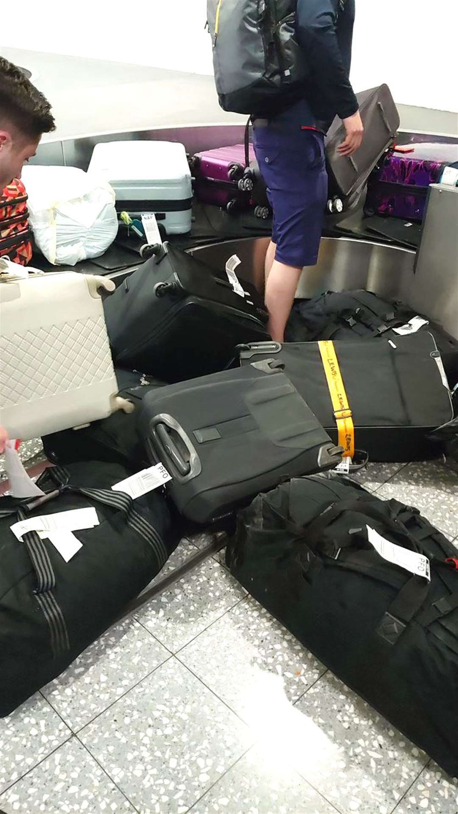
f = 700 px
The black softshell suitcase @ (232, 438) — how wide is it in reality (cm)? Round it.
42 cm
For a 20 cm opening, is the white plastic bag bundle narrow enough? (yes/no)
no
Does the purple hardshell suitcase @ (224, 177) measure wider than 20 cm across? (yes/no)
yes
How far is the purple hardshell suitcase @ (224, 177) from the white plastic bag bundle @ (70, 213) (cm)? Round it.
96 cm
